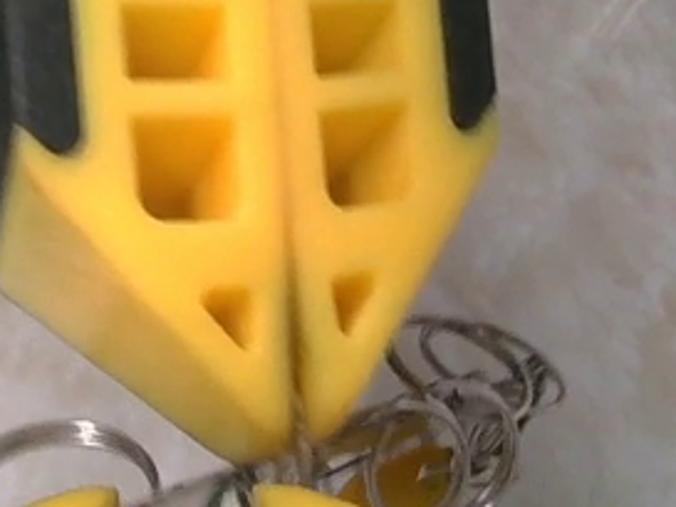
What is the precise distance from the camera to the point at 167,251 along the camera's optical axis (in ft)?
0.29

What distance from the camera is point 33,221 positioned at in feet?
0.30

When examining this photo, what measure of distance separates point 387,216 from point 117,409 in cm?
37.9

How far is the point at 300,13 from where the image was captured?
95 millimetres

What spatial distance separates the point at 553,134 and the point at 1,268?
596 mm

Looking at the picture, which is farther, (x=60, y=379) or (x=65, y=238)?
(x=60, y=379)

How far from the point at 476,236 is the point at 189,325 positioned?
51.3 centimetres

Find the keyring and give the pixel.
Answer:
(454,389)

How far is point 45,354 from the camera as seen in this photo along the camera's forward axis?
45.4cm

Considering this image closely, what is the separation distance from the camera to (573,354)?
574mm

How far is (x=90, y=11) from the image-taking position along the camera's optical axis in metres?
0.09

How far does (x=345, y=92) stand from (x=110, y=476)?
1.232 ft

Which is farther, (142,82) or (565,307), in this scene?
(565,307)

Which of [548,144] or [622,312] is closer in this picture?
[622,312]

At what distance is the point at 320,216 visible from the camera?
96 mm

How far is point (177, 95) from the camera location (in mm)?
89

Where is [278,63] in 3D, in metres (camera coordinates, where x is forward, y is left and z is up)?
(0.095, 0.006, 0.019)

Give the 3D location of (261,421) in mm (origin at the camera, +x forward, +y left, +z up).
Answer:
(95, 8, -16)
